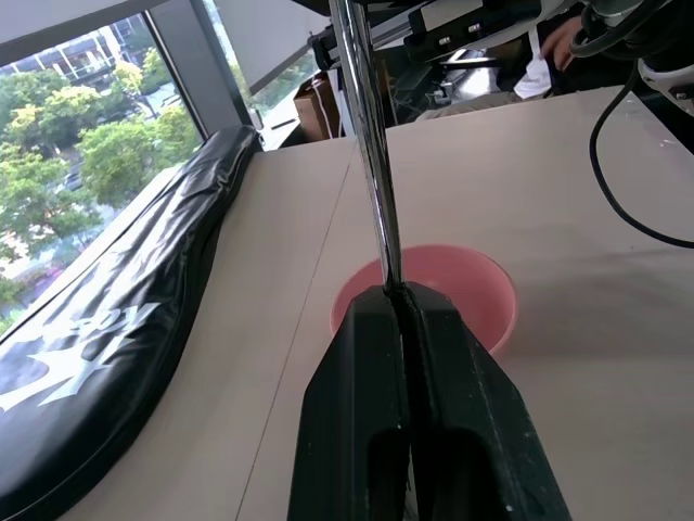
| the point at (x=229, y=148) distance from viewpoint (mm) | 705 |
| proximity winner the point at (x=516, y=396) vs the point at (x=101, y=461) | point at (x=516, y=396) |
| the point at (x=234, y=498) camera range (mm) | 271 |
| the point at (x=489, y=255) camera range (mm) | 370 |
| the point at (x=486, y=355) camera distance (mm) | 68 |
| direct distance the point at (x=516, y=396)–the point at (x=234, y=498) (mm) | 267 |
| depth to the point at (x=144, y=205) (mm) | 641 |
